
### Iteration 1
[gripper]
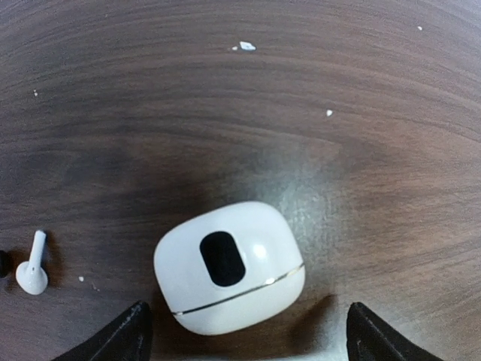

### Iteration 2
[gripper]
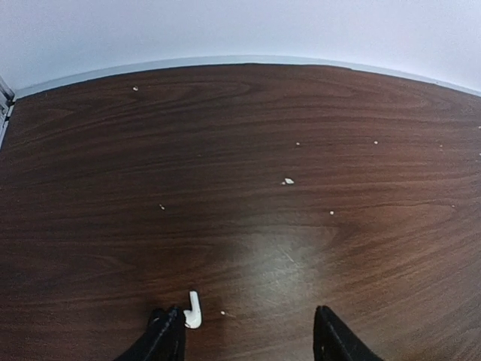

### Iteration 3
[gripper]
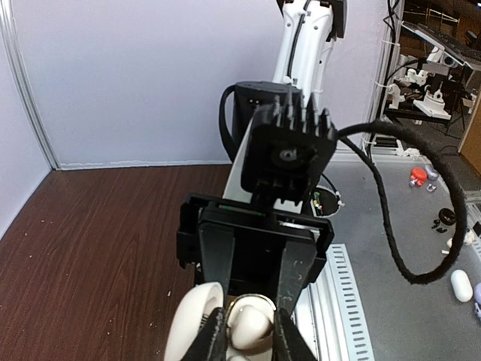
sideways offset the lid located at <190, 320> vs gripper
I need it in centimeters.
2.1 centimetres to the left.
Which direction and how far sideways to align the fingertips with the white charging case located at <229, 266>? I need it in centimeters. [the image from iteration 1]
0.7 centimetres to the left.
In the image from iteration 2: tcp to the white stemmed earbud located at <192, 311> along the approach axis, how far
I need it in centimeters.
7.0 centimetres.
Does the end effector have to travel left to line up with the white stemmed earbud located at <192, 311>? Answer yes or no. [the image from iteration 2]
Yes.
